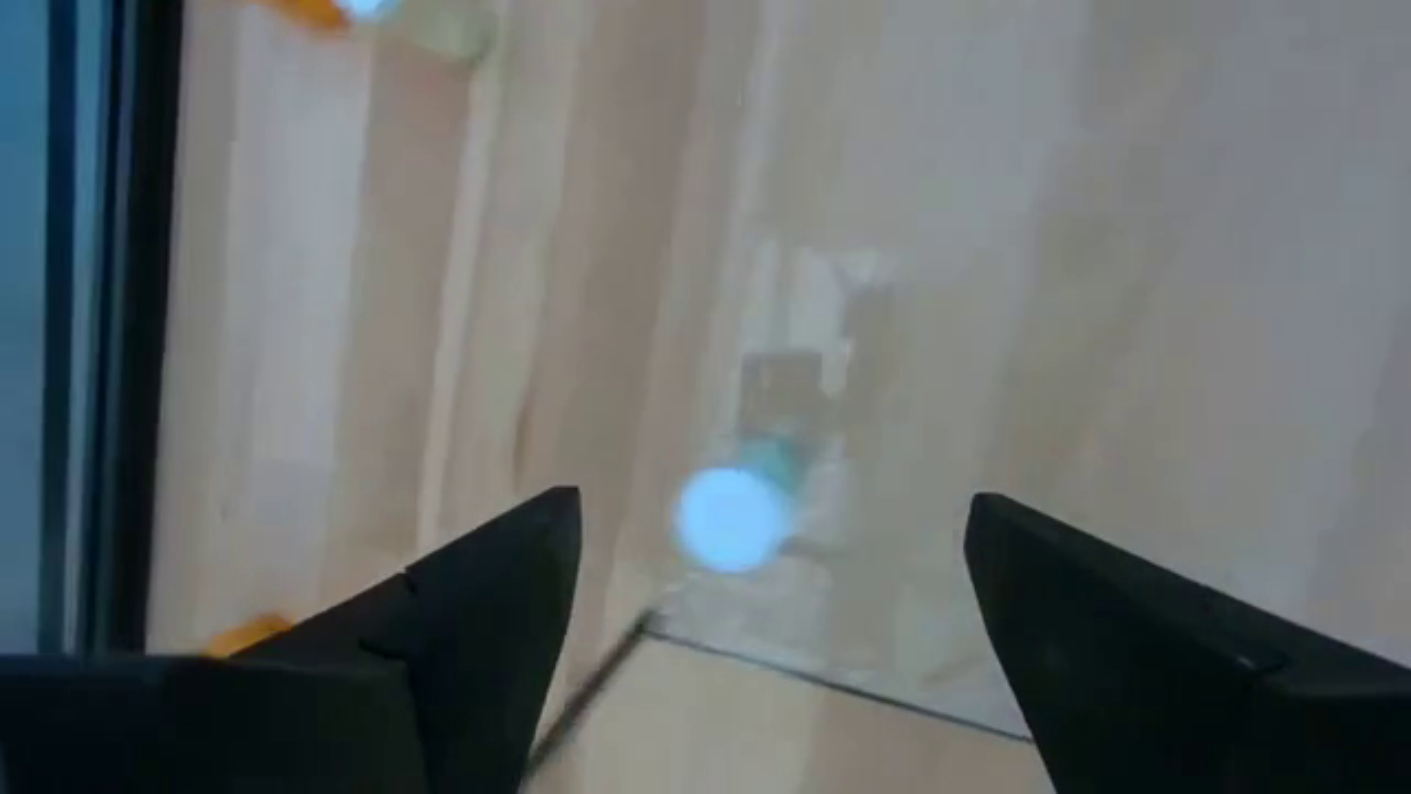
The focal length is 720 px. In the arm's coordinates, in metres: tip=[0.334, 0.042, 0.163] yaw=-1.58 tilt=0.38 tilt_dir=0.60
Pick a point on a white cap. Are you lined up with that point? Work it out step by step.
White cap: at (733, 506)
Going straight down, the gripper lands at: (829, 448)
Error right in the image ≈ -0.020 m
Error up in the image ≈ -0.009 m
Image right, in the arm's axes = (cos(yaw), sin(yaw)) = (cos(-1.58), sin(-1.58)) = (-0.009, -1.000)
Image up, in the arm's axes = (-sin(yaw), cos(yaw)) = (1.000, -0.009)
Move = error right × image right + error up × image up = -0.020 × (-0.009, -1.000) + (-0.009) × (1.000, -0.009) = (-0.009, 0.020) m
New position = tip + move = (0.334, 0.042) + (-0.009, 0.020) = (0.325, 0.062) m
Distance to move = √((-0.009)² + 0.020²) = 0.022 m
Lined up (within 0.02 m)? 0.022 ≥ 0.02, so no
